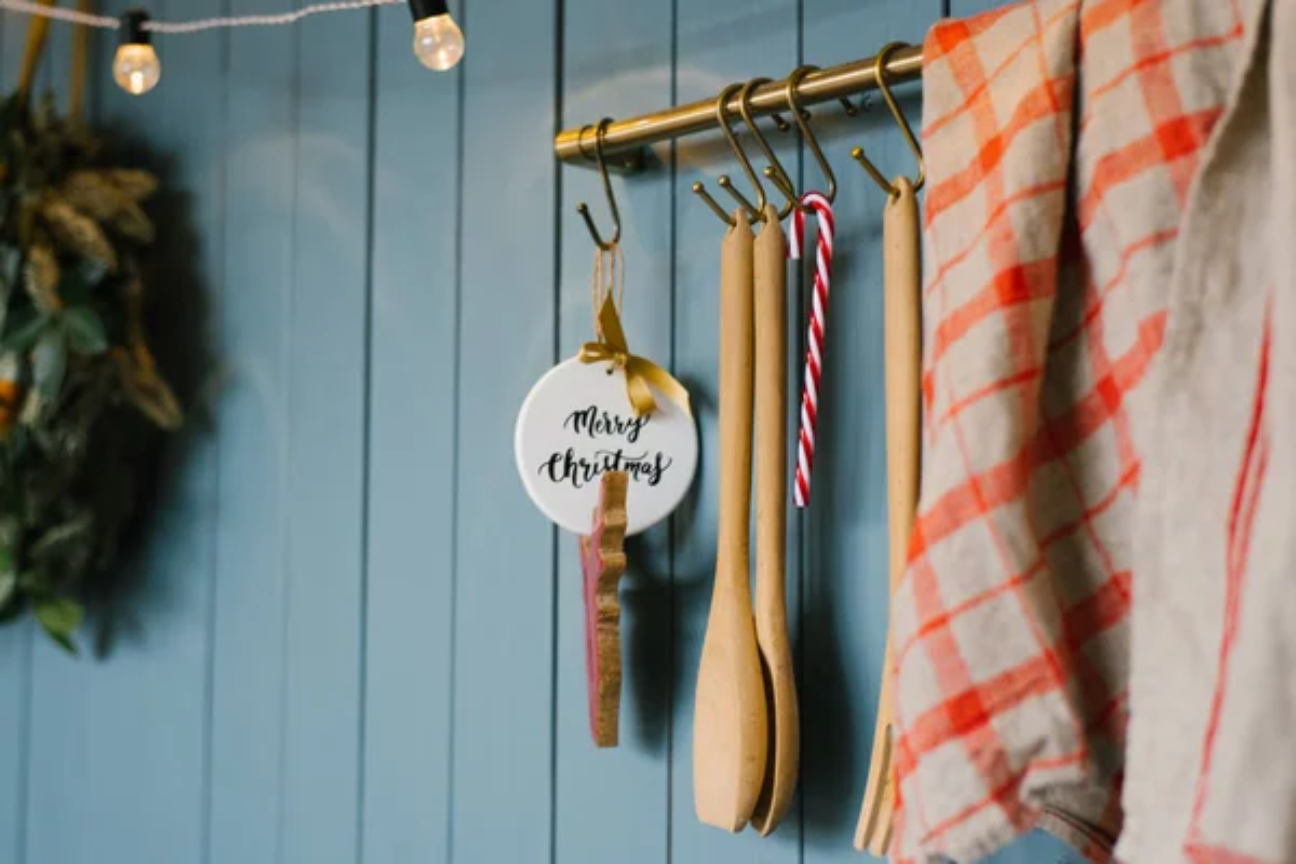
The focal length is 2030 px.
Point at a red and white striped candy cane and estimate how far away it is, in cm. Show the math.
Location: (813, 333)
Opposite edges: (804, 506), (817, 193)
Apparent size = sqrt((817 - 804)^2 + (506 - 193)^2) = 313 px
Physical size ≈ 13.7 cm
Depth = focal length * physical size / apparent size = 2030 * 13.7 / 313 = 88.9 cm
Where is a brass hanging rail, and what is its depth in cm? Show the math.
Location: (705, 111)
Opposite edges: (558, 154), (921, 59)
Apparent size = sqrt((921 - 558)^2 + (154 - 59)^2) = 375 px
Physical size ≈ 17.3 cm
Depth = focal length * physical size / apparent size = 2030 * 17.3 / 375 = 93.7 cm
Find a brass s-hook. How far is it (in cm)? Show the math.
Location: (899, 122)
Opposite edges: (886, 46), (895, 195)
Apparent size = sqrt((895 - 886)^2 + (195 - 46)^2) = 149 px
Physical size ≈ 6.2 cm
Depth = focal length * physical size / apparent size = 2030 * 6.2 / 149 = 84.5 cm
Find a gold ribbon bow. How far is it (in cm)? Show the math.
Location: (631, 363)
Opposite edges: (599, 307), (690, 415)
Apparent size = sqrt((690 - 599)^2 + (415 - 307)^2) = 141 px
Physical size ≈ 6.7 cm
Depth = focal length * physical size / apparent size = 2030 * 6.7 / 141 = 96.5 cm
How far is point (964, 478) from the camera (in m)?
0.749
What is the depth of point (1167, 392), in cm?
70.5
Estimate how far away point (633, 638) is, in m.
0.997
